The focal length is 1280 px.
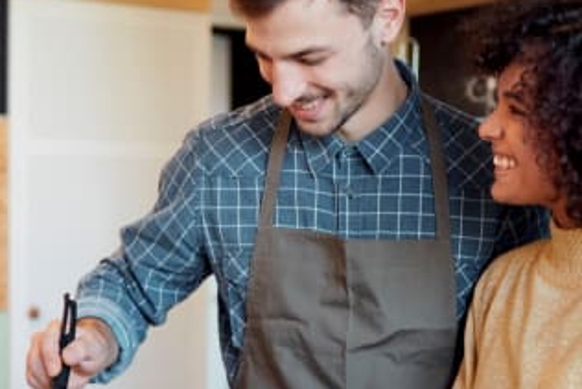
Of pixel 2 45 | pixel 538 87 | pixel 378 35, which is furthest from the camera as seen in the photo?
pixel 2 45

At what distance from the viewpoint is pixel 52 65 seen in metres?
4.17

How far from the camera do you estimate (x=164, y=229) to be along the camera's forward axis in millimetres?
1940

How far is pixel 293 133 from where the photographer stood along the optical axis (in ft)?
6.26

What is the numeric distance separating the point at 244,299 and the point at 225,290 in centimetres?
4

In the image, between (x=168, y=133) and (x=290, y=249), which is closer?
(x=290, y=249)

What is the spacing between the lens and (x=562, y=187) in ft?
4.78

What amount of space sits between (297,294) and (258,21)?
0.40 m

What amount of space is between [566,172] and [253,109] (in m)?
0.67

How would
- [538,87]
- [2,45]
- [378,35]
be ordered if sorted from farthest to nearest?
[2,45]
[378,35]
[538,87]

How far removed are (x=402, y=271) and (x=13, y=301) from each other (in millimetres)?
2498

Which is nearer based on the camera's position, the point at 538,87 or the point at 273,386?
the point at 538,87

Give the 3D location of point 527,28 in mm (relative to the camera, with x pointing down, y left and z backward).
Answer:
(-197, -282, -1524)

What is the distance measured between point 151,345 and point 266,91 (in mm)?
2323

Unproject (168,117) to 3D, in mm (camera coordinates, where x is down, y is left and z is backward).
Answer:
(-262, 416, -4414)

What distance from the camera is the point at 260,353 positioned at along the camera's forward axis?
6.11 ft

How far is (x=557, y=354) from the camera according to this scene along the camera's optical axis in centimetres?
147

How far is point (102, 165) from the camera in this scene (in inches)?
167

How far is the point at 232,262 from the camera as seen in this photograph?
6.22 feet

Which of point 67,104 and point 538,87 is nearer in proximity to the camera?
point 538,87

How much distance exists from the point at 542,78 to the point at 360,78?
36 centimetres

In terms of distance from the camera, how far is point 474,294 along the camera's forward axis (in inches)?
68.7

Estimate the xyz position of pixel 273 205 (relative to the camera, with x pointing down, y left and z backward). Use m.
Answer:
(0.02, 0.03, -1.88)
